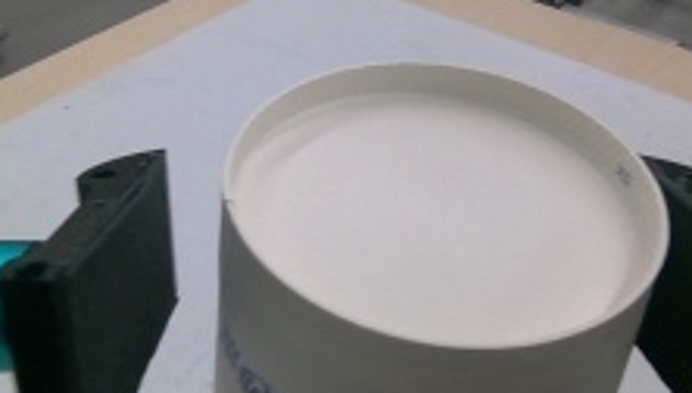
Next: depth of the point at [360, 29] minus depth of the point at [403, 207]. 16.7 inches
Next: depth of the point at [537, 32] minus depth of the point at [565, 294]. 18.4 inches
Range to the point at [475, 329]? 2.6 inches
Where along the depth axis is the point at [571, 294], counting from the camera? 2.8 inches
How far off is the point at [285, 360] from whoever took this picture? 2.7 inches
Between the point at [571, 294] and the point at [537, 32], what's the distance? 19.9 inches
Give the 3D distance separating the point at [285, 360] and the point at [360, 29]. 18.0 inches
